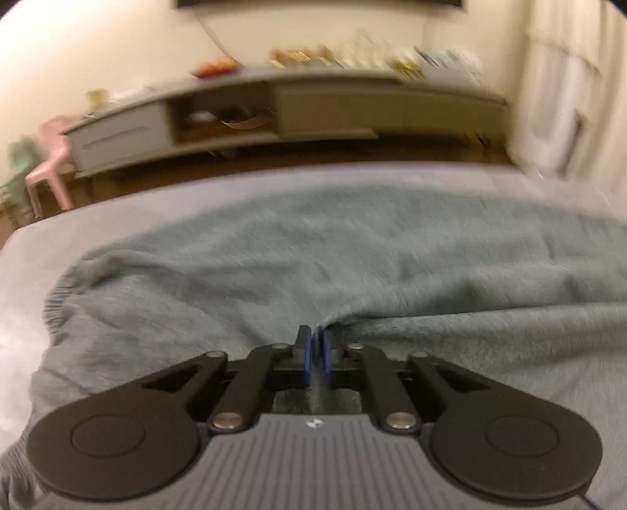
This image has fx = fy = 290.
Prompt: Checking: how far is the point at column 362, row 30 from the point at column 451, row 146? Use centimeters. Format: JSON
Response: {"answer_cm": 80.6}

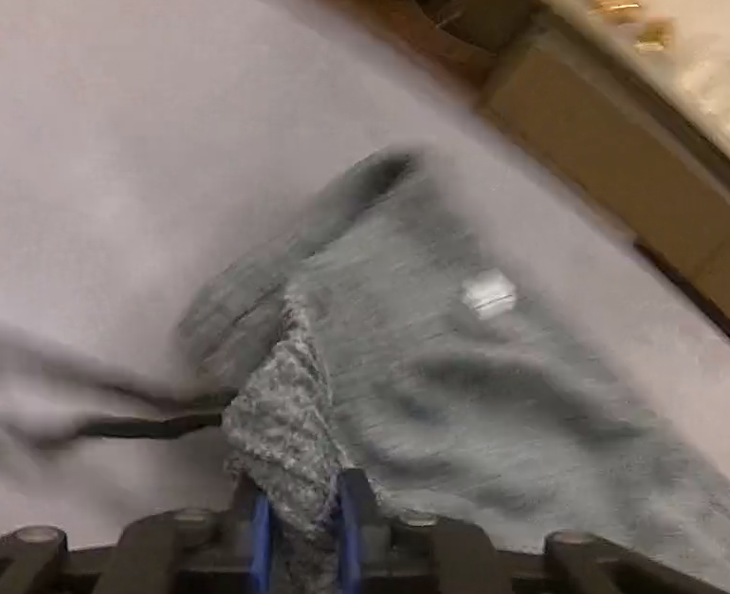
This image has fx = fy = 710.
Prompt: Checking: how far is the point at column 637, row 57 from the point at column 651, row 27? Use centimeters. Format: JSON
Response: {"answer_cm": 20.0}

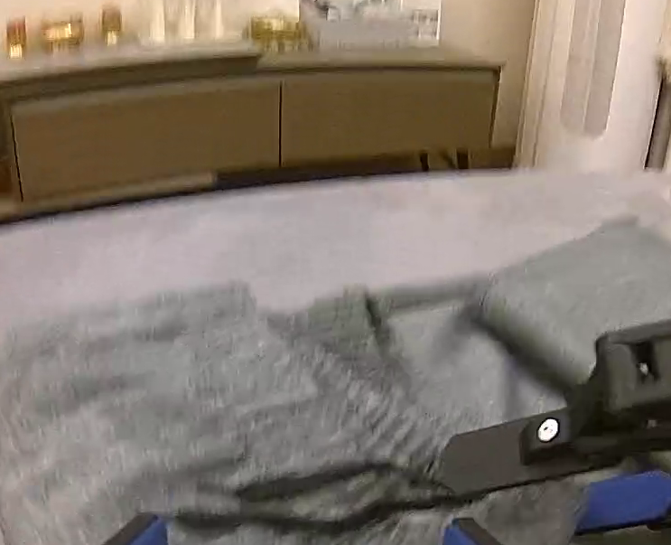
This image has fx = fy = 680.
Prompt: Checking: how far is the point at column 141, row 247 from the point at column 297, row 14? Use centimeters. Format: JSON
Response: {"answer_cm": 137.6}

